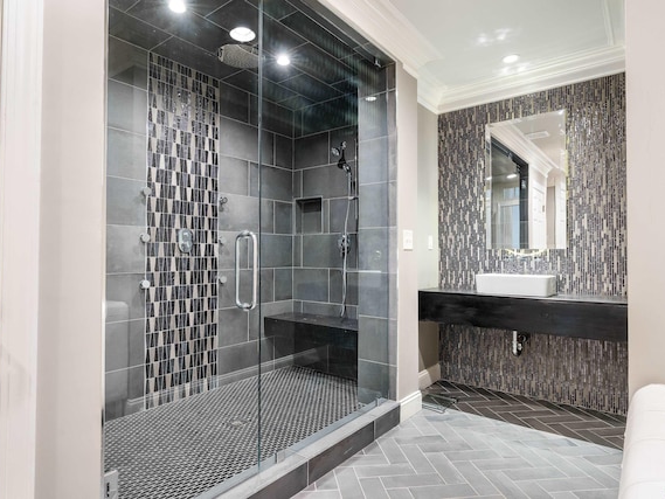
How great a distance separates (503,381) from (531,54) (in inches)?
106

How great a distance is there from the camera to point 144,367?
2.38 m

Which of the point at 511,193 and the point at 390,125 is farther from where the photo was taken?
the point at 511,193

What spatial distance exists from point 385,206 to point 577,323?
151 centimetres

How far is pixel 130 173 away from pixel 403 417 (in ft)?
8.19

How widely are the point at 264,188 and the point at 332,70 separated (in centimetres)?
118

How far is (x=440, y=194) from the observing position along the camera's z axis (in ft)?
11.9

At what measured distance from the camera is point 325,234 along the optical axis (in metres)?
3.67

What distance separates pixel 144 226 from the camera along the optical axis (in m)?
2.46

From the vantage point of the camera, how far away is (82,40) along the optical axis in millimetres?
1123

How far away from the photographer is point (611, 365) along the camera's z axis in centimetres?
288

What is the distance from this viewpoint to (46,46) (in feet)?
3.43

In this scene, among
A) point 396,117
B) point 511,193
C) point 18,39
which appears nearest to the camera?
point 18,39

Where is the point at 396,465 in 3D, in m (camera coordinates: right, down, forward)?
(0.36, 1.22, 2.13)

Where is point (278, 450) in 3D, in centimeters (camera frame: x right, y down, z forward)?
(-30, 110, 204)

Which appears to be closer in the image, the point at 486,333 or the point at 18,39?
the point at 18,39

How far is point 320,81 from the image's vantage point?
3.20 metres

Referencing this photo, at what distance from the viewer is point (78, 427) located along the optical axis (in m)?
1.11

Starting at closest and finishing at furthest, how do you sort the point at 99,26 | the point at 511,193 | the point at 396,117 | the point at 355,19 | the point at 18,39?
the point at 18,39 < the point at 99,26 < the point at 355,19 < the point at 396,117 < the point at 511,193

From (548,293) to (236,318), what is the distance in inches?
94.3

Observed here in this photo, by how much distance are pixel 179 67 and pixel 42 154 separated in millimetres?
2015

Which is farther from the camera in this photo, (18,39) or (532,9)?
(532,9)

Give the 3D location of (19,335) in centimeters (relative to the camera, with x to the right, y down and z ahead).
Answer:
(-84, 23, 98)
